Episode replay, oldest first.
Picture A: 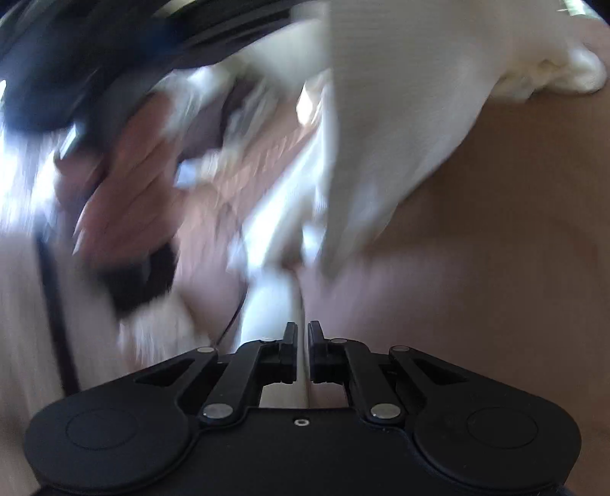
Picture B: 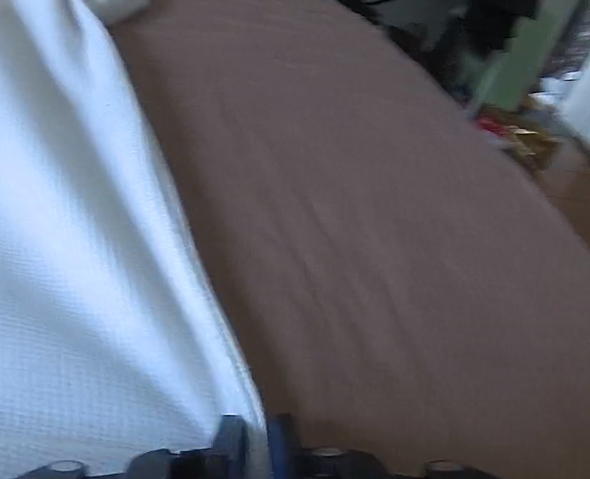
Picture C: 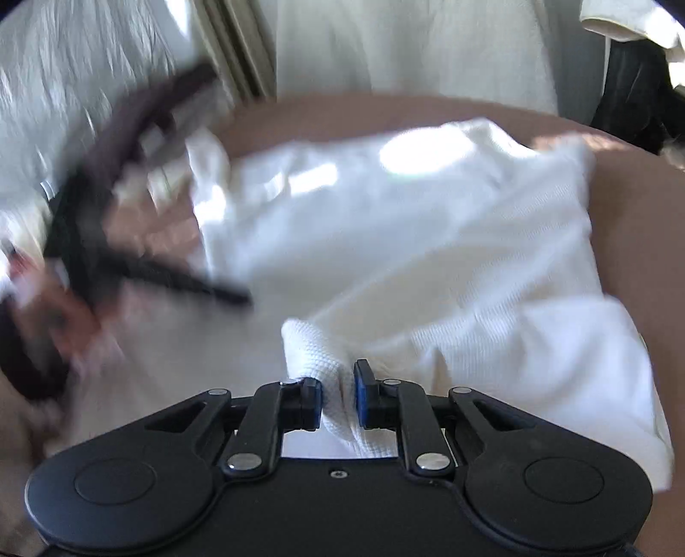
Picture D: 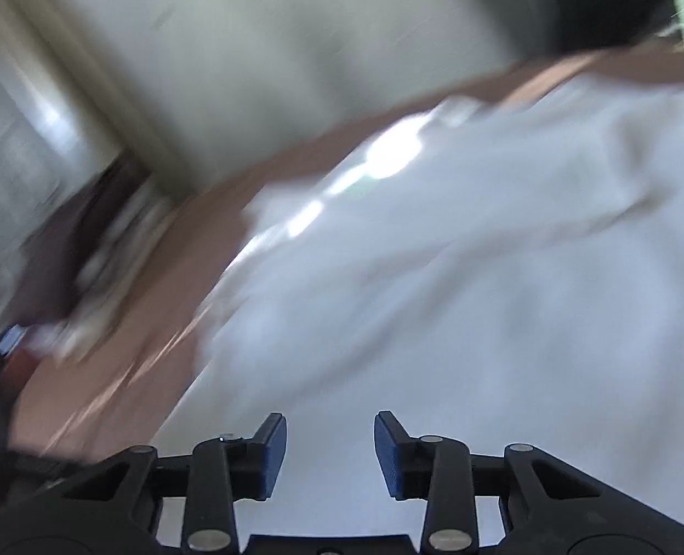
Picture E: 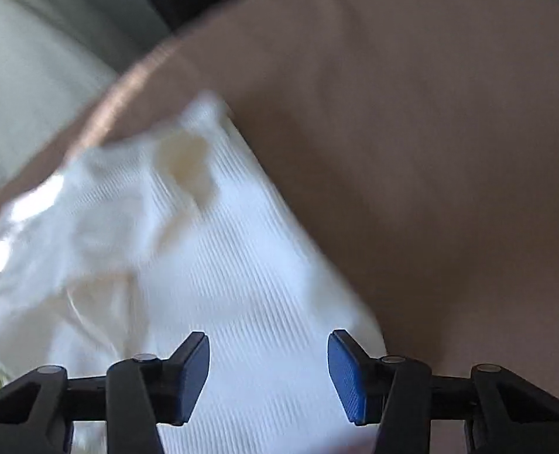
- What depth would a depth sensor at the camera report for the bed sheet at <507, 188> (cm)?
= 21.1
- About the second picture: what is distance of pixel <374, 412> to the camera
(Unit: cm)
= 18.5
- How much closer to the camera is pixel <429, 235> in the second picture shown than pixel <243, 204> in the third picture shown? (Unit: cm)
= 9.6
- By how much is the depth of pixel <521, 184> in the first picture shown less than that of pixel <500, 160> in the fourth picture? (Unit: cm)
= 17.1
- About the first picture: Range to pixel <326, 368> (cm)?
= 9.3
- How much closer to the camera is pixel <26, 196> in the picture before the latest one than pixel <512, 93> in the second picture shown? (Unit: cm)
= 113.3
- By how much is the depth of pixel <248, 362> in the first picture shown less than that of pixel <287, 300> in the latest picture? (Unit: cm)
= 12.7
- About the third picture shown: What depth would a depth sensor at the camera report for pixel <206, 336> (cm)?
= 27.4
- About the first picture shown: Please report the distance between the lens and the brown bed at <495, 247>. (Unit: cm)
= 16.4
